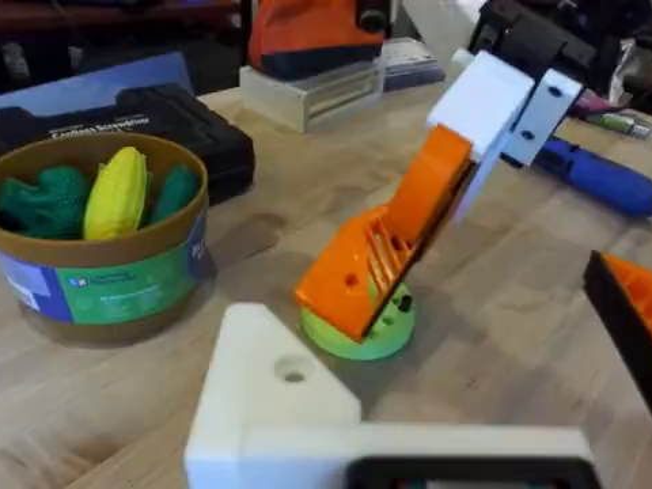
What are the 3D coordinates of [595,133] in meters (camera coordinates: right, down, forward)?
(0.408, -0.167, 0.725)

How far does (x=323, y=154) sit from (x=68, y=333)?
1.148ft

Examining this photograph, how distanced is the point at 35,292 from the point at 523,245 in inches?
16.29

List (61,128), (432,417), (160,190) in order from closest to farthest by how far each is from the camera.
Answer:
(432,417) → (160,190) → (61,128)

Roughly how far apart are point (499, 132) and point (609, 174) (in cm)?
39.5

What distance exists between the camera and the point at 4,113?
47.3cm

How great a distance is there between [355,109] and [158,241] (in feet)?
1.521

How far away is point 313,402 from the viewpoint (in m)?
0.095

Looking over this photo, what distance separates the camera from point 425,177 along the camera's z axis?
0.220 metres

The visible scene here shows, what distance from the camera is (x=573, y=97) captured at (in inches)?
9.41

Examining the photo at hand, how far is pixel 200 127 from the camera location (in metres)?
0.491

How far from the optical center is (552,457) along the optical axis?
76 mm

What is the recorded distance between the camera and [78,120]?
0.480 metres

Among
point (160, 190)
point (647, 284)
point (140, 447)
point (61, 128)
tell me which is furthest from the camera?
point (61, 128)

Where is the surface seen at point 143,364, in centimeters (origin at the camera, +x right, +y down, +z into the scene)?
(-12.2, 8.1, 34.1)

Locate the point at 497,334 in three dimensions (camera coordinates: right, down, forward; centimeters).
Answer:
(13.8, 7.2, 38.7)

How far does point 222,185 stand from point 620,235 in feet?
1.378

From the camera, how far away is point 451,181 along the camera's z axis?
0.226 meters

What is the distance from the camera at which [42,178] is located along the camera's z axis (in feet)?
1.100

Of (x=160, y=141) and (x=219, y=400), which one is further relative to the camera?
(x=160, y=141)

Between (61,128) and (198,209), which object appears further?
(61,128)

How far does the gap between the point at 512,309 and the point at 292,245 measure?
0.201 m

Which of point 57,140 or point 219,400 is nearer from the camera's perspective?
point 219,400
